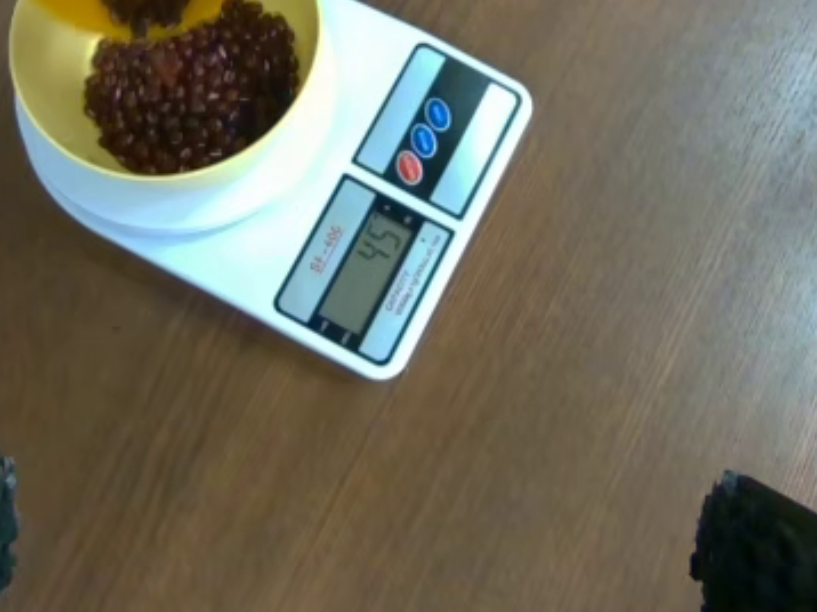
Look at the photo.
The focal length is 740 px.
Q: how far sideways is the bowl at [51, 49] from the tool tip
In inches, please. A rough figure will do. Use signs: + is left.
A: +5
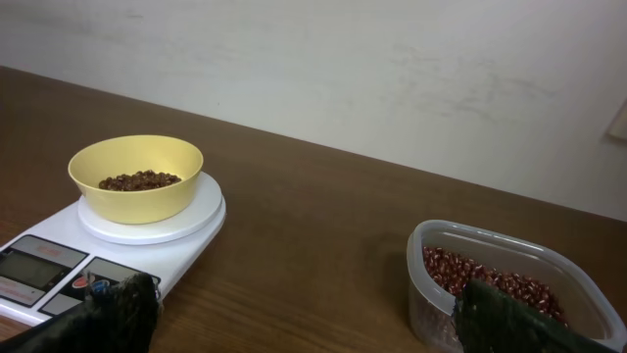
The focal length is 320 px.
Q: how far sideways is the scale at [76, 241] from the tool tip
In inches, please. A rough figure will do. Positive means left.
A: +9
